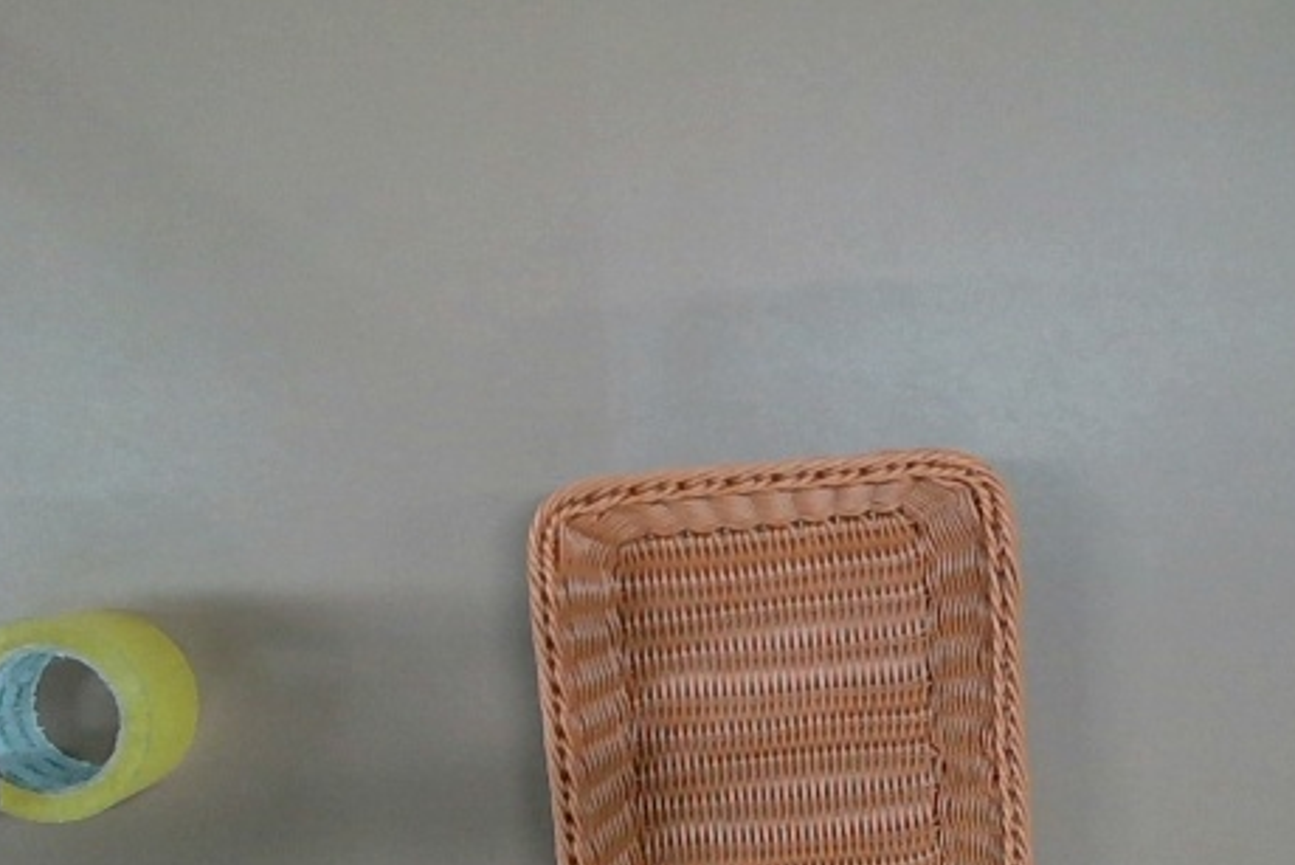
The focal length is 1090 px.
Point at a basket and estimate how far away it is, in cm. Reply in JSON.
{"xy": [556, 750], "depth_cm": 55.2}
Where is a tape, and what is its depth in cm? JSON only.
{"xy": [68, 719], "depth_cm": 61.4}
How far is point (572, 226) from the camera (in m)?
0.589
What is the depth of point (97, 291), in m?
0.589
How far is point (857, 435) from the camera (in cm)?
60.1
